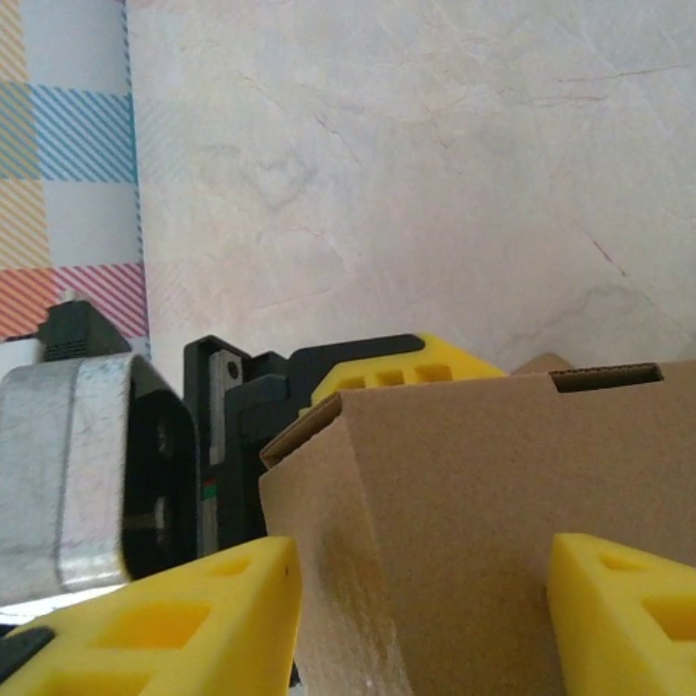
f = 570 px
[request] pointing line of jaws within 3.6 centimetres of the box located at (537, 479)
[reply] yes
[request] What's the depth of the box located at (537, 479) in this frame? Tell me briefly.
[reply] Maybe 9.8 centimetres.
